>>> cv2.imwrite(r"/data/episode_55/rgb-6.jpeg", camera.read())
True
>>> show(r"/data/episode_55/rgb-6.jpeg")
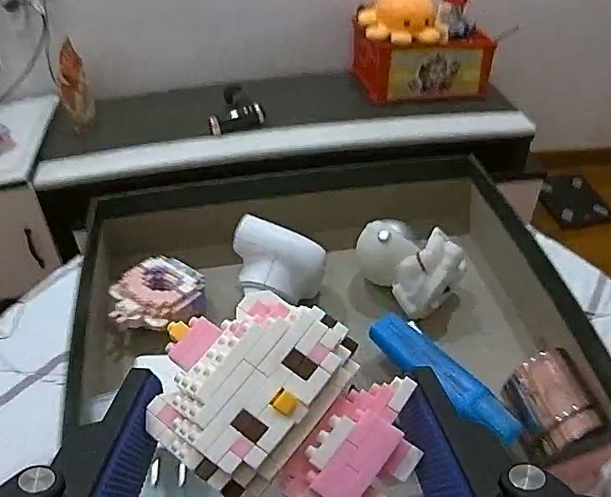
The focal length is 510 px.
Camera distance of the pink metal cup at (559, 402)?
23.3 centimeters

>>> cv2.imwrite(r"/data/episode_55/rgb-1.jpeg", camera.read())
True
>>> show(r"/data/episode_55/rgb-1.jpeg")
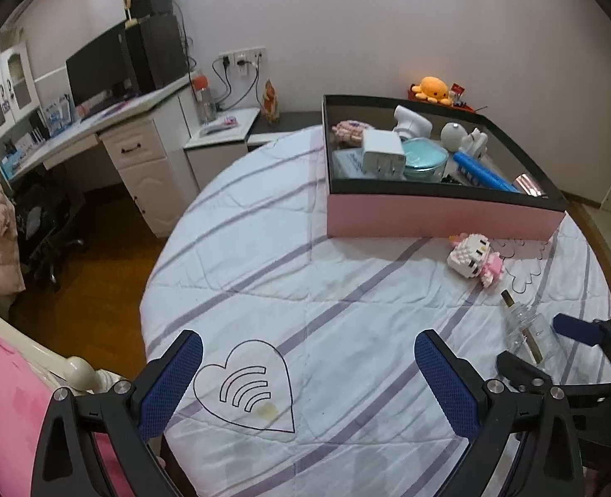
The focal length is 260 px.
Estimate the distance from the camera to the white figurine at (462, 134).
28.3 centimeters

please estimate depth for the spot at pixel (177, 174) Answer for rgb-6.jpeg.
103.3 centimeters

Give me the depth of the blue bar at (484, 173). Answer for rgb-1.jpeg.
23.6 centimeters

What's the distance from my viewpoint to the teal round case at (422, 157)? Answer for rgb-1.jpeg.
24.3 centimeters

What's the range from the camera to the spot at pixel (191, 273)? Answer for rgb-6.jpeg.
32.3 centimeters

